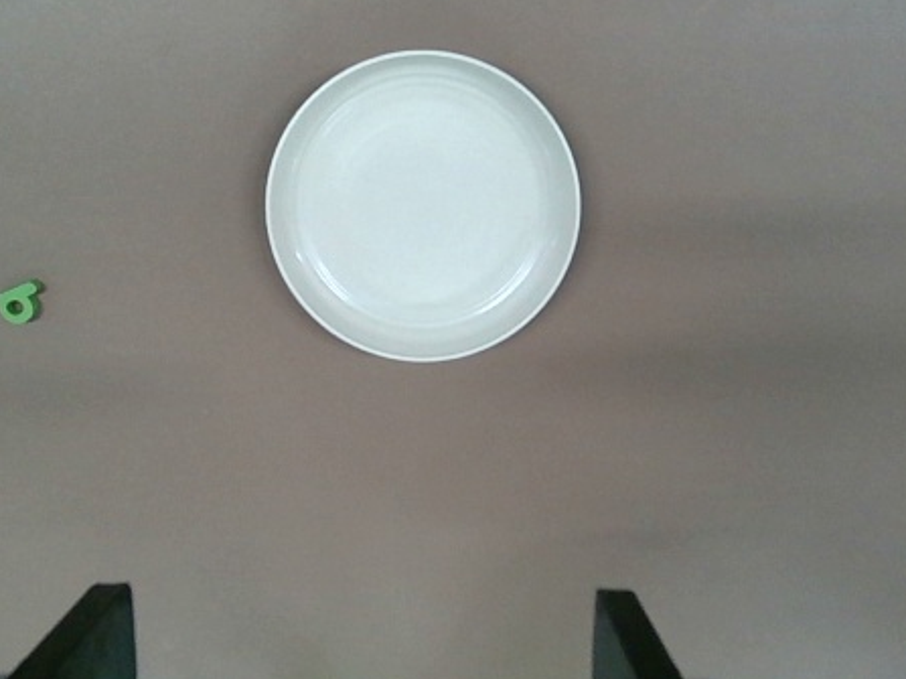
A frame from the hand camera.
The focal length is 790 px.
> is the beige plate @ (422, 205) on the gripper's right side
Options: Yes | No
Yes
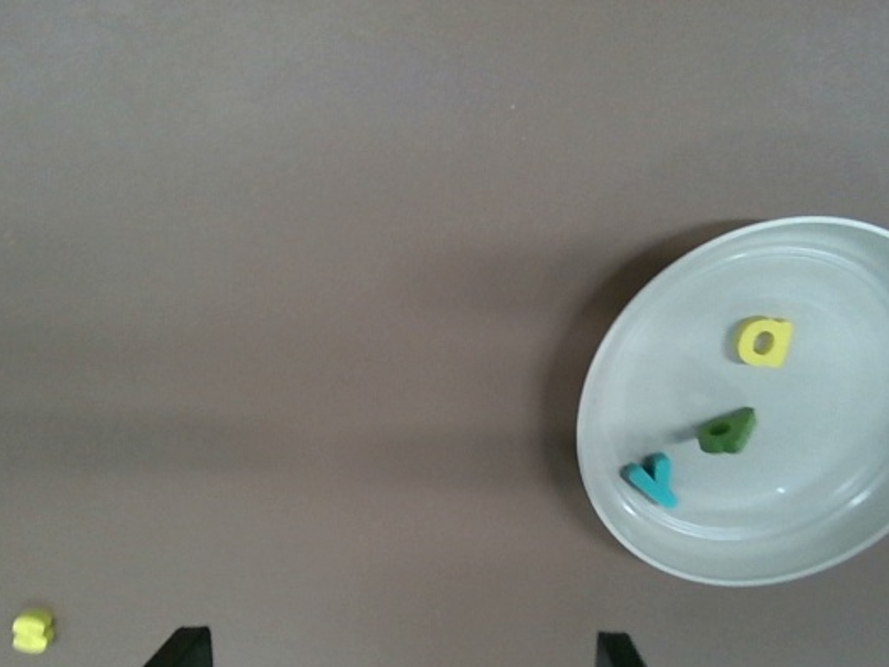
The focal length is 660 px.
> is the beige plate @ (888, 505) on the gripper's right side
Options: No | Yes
Yes
